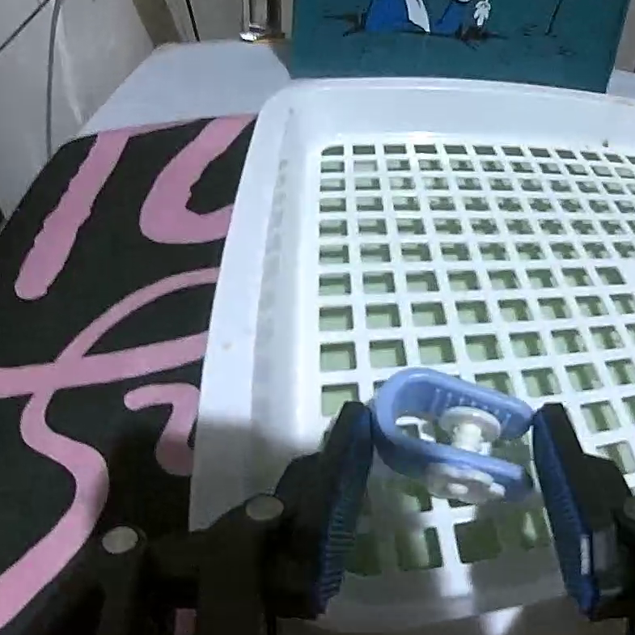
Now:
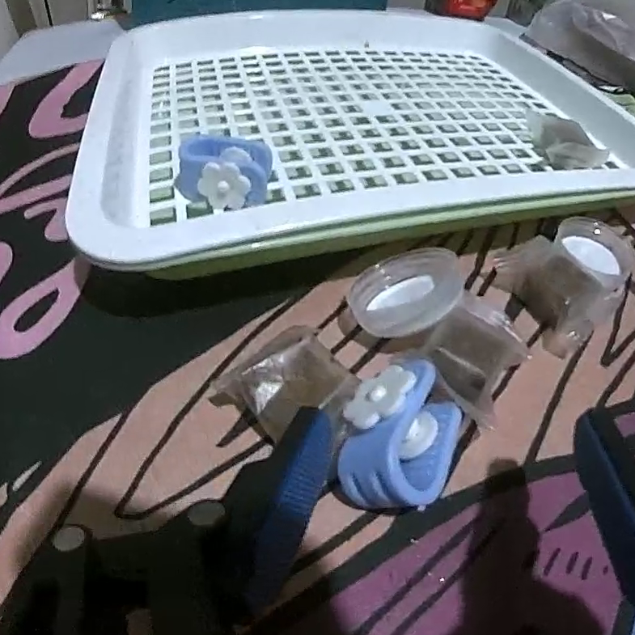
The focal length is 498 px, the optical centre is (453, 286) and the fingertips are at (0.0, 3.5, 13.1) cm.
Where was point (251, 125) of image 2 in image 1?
[463, 265]
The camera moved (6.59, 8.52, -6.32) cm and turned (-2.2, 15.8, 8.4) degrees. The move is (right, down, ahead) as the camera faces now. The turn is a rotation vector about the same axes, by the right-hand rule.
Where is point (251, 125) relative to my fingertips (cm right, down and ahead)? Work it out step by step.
Match in image 1: (463, 265)
Lens distortion: too large to triangulate
Depth ~ 23.8 cm
Right of the camera ~ -10.7 cm
Down from the camera ~ -8.5 cm
Offset = (right, down, depth) - fingertips = (-10.7, -8.5, 23.8) - (0.0, 3.5, 13.1) = (-10.7, -12.0, 10.7) cm
Between the fingers? no
